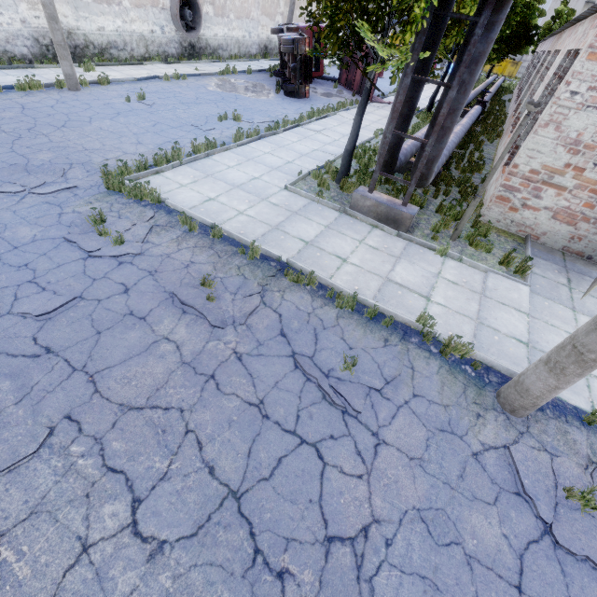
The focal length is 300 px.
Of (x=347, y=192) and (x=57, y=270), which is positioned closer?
(x=57, y=270)

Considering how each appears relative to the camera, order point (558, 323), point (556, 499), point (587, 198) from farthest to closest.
point (587, 198) > point (558, 323) > point (556, 499)

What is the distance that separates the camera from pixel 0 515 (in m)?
2.97

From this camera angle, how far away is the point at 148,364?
435 cm

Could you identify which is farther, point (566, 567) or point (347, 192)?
point (347, 192)

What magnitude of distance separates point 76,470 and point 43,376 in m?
1.45

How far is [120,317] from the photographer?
15.9 ft

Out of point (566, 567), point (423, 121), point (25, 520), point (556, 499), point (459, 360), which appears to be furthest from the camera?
point (423, 121)

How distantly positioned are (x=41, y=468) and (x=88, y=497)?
65 cm

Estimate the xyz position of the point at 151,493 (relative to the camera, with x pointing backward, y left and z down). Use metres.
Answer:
(-3.27, 1.61, 2.14)

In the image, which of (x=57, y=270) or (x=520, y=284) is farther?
(x=520, y=284)

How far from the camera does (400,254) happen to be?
7453mm

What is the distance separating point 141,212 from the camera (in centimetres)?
698

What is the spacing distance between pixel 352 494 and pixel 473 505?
1531 millimetres

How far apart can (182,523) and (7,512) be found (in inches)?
67.4

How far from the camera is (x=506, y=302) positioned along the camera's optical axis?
666 centimetres

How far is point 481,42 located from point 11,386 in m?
9.85

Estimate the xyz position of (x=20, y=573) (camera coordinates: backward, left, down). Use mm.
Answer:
(-2715, 2532, 2499)

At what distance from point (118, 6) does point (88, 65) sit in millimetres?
4721

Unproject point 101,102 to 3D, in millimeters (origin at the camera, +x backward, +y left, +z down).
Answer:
(-12188, 8055, -8017)

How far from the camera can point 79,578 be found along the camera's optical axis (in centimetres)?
274

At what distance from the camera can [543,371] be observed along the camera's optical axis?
409 centimetres

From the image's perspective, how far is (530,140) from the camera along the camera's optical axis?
7895 millimetres
